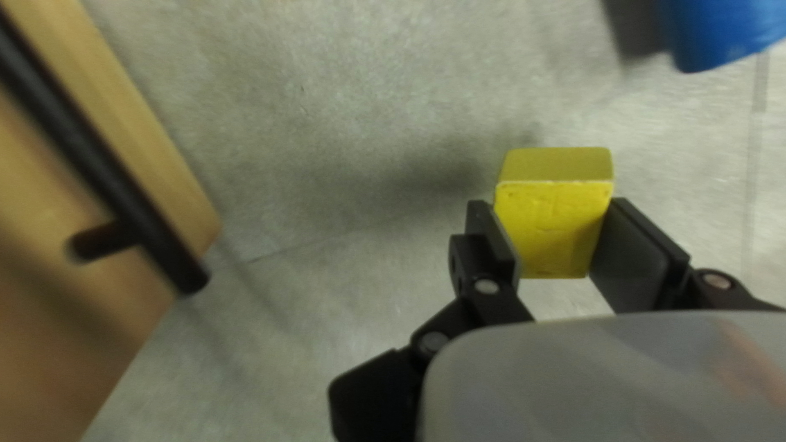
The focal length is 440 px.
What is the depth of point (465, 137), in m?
0.188
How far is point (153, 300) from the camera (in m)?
0.163
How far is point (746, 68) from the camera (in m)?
0.165
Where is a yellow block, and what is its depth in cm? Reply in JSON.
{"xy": [553, 224], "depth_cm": 14.5}
